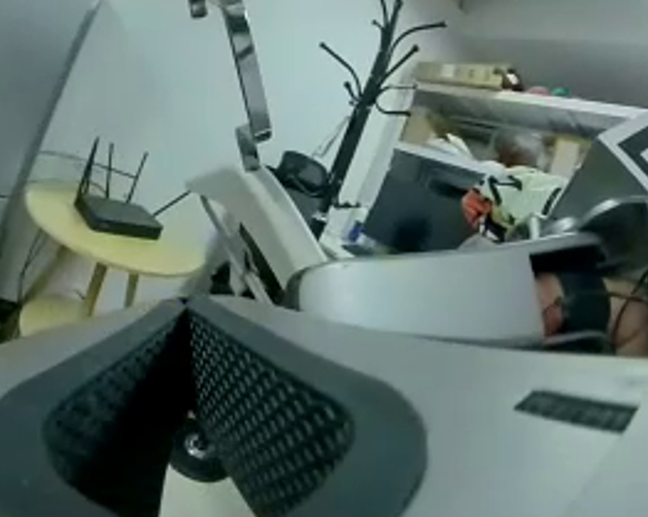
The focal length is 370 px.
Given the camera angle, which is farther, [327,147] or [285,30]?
[327,147]

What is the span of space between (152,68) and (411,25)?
2005mm

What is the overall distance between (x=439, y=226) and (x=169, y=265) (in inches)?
60.34

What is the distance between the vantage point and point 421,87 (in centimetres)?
240.1

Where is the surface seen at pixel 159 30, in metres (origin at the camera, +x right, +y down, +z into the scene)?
(-0.586, -0.830, 1.115)

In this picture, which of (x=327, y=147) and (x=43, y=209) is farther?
(x=327, y=147)

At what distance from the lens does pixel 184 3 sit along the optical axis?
3.686 feet

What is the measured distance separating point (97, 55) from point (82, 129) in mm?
293

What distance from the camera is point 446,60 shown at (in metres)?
2.82

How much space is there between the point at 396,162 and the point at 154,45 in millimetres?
1931

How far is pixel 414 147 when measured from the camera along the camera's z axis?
2.48 metres

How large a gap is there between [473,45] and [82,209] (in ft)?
10.68

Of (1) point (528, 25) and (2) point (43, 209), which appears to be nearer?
(2) point (43, 209)

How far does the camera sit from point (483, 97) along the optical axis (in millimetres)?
2162

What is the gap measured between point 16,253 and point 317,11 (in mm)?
1769

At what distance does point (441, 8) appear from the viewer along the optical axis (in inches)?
100.94

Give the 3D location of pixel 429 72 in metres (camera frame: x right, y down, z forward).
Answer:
(0.752, -1.134, 2.324)

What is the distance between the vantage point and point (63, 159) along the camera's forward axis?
1116 mm

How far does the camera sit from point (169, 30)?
44.95 inches

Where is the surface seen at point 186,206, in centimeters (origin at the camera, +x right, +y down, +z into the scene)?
(-58.8, -20.4, 157.4)

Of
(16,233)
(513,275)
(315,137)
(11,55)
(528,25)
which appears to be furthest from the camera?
(528,25)

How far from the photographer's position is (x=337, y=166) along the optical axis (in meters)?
1.19

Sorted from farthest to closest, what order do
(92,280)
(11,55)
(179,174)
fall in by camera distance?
(179,174), (92,280), (11,55)
